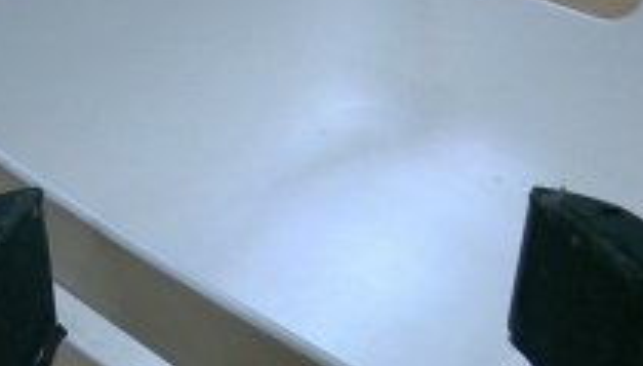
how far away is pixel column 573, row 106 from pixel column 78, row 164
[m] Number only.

0.227

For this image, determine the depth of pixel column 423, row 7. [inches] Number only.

14.0

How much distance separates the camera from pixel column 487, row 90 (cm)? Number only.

35.5

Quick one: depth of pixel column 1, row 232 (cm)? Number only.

8.5

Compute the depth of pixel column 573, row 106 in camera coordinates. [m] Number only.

0.332

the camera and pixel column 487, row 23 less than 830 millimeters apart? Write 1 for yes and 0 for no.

1

